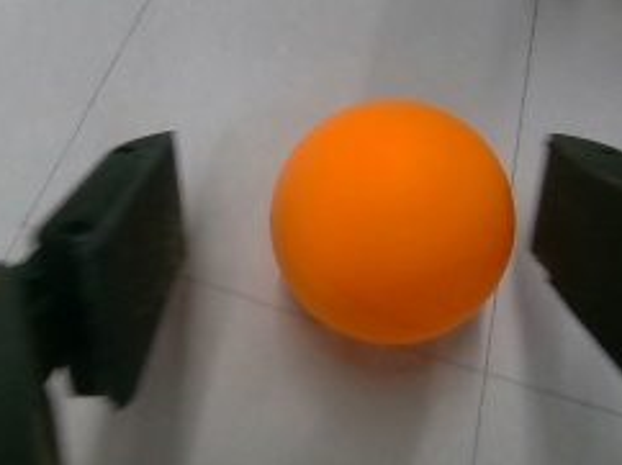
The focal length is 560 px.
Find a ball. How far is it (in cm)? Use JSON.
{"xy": [394, 222], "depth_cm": 7.8}
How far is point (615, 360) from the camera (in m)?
0.078
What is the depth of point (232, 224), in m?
0.112
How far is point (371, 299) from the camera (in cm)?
8.1
